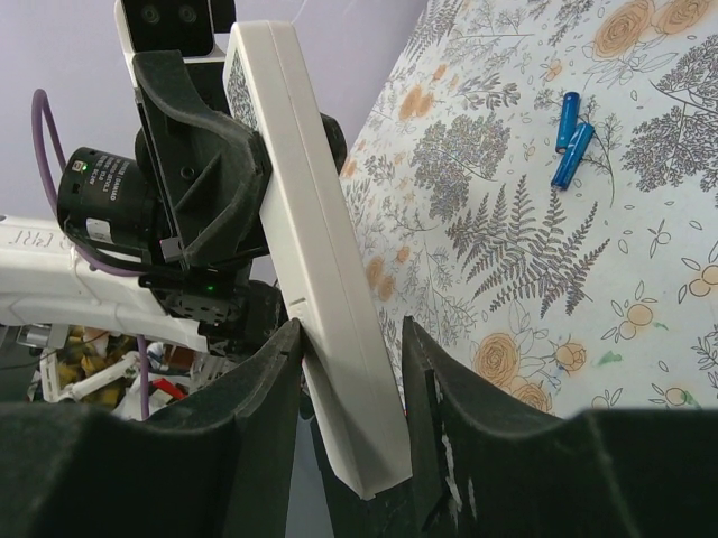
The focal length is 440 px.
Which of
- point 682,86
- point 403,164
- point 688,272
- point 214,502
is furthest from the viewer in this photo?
point 403,164

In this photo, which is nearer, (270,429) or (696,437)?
(696,437)

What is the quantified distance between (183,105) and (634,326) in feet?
0.779

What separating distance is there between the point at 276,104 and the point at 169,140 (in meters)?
0.089

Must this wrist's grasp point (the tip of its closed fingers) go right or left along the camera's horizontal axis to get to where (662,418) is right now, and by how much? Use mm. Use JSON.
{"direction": "right", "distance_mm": 25}

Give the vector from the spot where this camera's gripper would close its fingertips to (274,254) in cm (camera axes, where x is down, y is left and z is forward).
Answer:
(-2.6, 2.8, 0.5)

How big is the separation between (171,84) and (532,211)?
240 millimetres

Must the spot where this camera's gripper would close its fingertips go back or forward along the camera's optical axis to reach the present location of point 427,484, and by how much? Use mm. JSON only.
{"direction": "back", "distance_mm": 56}

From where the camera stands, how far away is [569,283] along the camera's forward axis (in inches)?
10.49

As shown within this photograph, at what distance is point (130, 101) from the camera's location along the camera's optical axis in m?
0.593

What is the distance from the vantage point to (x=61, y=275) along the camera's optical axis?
340mm

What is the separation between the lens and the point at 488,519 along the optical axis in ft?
0.197

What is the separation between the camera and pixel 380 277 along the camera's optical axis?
0.473 m

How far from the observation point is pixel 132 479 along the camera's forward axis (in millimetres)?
42

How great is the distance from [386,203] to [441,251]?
0.146 m

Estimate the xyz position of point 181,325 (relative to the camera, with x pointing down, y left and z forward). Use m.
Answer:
(0.049, 0.170, 0.420)

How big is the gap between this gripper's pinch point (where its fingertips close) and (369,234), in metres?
0.386

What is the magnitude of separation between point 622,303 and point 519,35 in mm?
273

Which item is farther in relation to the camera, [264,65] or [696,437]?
[264,65]

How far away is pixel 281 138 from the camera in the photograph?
131 millimetres

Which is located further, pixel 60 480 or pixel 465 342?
pixel 465 342

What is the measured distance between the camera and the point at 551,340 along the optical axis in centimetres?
26.5

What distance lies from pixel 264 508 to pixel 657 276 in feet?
0.736

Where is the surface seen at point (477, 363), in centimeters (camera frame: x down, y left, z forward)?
(6.4, -8.3, 31.2)

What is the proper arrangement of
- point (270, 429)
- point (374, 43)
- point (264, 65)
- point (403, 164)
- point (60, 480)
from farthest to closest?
point (374, 43), point (403, 164), point (264, 65), point (270, 429), point (60, 480)

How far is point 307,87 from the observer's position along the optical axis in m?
0.135

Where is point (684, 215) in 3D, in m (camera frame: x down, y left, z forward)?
(-0.029, -0.164, 0.220)
